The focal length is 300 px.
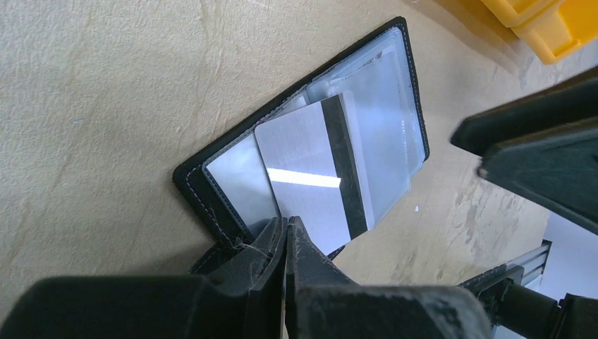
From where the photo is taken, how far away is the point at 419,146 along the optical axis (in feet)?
0.693

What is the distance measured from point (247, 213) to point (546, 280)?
2.463 ft

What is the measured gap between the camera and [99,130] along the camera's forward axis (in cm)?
10.1

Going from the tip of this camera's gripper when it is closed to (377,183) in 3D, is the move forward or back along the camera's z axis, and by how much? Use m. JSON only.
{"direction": "forward", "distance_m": 0.036}

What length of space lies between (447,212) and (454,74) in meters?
0.127

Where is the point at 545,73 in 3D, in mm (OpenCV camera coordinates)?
(317, -130, 393)

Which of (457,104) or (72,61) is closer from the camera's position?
(72,61)

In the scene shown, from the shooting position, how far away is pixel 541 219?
56.0cm

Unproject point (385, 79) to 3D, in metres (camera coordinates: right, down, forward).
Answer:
(0.048, -0.054, 0.175)

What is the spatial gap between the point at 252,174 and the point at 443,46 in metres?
0.181

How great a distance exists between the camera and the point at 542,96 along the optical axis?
123mm

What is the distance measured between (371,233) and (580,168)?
13.0 cm

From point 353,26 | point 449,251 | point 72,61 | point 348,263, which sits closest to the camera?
point 72,61

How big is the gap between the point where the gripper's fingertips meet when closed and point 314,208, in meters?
0.018

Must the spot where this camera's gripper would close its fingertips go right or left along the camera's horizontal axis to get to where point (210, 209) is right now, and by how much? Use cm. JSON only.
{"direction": "left", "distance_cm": 3.1}

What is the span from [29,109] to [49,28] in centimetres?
2.5

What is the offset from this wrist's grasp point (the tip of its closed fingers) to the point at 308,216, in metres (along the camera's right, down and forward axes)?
(0.010, -0.002, 0.009)

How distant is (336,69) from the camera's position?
155mm

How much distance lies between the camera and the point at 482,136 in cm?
13.1

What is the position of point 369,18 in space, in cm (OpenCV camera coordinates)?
(3.8, -8.7, 17.0)

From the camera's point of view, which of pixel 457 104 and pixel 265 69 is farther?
pixel 457 104

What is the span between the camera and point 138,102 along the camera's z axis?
0.107 m

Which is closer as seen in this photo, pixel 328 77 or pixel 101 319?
pixel 101 319

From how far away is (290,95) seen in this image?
143mm

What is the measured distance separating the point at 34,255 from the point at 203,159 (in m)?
0.062

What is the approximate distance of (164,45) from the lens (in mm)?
108

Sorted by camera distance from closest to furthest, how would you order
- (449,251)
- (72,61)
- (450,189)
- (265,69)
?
(72,61) < (265,69) < (450,189) < (449,251)
